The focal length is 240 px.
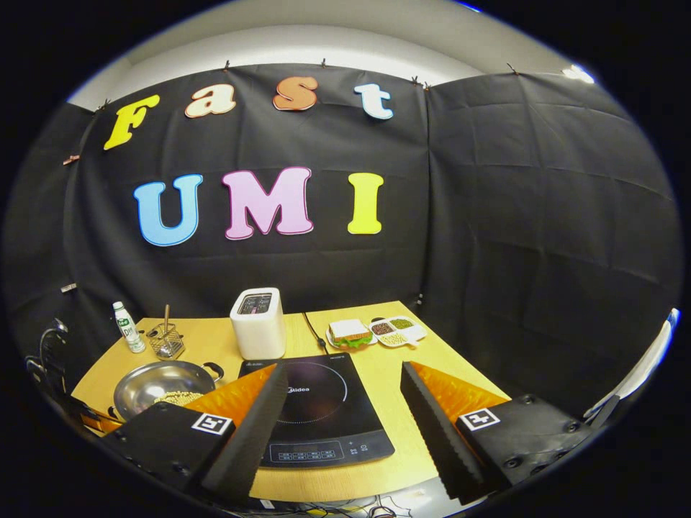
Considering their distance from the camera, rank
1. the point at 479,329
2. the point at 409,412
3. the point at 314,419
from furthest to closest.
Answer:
1. the point at 479,329
2. the point at 409,412
3. the point at 314,419

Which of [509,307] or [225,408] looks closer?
[225,408]

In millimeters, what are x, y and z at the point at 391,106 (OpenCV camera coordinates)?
(246, -922, 953)

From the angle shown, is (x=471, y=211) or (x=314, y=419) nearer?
(x=314, y=419)

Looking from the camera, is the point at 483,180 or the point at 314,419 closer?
the point at 314,419

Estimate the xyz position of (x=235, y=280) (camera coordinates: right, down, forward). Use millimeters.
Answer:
(-480, 102, 924)

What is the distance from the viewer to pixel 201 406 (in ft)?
0.241

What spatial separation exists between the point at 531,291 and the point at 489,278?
232 mm

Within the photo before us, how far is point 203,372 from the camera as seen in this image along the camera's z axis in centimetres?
40.5

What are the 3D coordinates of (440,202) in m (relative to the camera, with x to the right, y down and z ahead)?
(0.497, -0.336, 1.105)

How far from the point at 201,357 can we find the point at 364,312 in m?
0.625

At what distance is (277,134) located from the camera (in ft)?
2.763

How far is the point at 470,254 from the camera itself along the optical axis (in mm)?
993

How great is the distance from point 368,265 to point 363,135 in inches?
28.64

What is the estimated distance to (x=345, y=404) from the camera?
1.187 ft

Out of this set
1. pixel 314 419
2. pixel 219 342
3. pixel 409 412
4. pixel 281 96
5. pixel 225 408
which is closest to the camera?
pixel 225 408

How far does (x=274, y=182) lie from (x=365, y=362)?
0.829 m

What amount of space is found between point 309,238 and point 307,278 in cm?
20.1

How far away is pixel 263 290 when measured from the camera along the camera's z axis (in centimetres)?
72.3

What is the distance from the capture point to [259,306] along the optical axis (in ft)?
1.978

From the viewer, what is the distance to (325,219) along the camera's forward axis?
1.009 meters

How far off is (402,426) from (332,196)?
3.185 feet

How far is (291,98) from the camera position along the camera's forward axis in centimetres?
80.1
